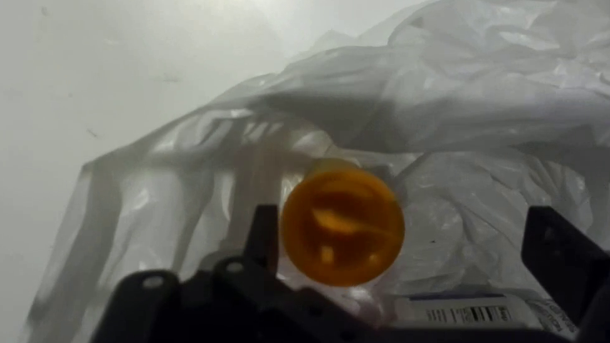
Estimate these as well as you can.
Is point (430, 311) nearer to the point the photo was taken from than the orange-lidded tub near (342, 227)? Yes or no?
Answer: No
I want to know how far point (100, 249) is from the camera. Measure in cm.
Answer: 14.9cm
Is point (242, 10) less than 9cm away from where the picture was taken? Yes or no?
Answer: No
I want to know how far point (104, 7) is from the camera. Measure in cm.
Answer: 22.2cm
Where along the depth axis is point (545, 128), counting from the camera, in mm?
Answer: 160mm
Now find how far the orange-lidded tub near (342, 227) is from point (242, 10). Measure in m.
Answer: 0.115m
